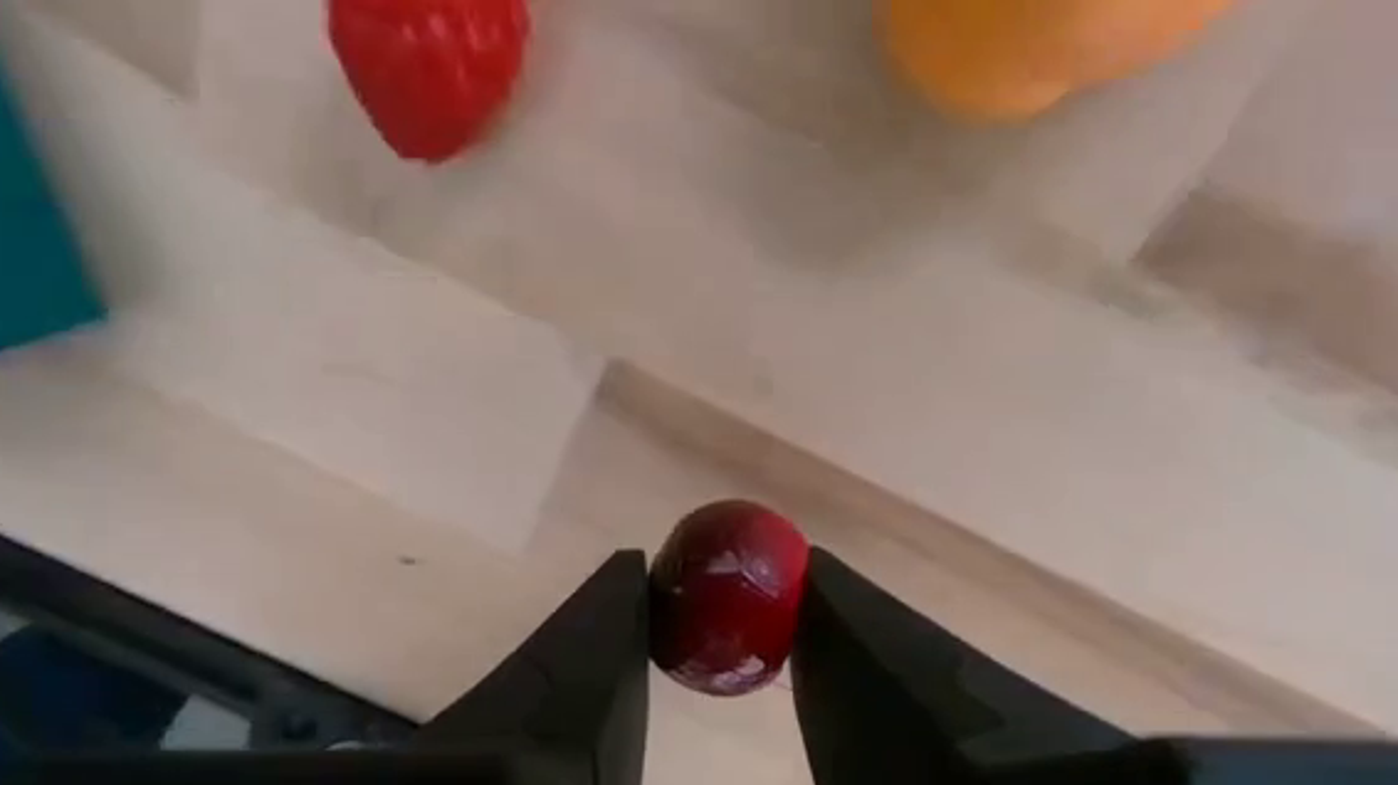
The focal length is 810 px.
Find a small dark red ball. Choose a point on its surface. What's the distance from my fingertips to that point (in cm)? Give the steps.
Where the fingertips would meet: pixel (729, 584), depth: about 10.9 cm
Small dark red ball: pixel (727, 593), depth: about 8.5 cm
Forward = object depth - fingertip depth = 8.5 - 10.9 = -2.4 cm
Right of the fingertips: about -0.3 cm
Down from the fingertips: about -0.3 cm
Straight-line distance = sqrt(forward^2 + right^2 + down^2) = sqrt((-2.4)^2 + (-0.3)^2 + (-0.3)^2) = 2.4 cm
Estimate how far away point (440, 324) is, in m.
0.122
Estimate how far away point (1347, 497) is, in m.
0.110
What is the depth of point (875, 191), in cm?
10.3
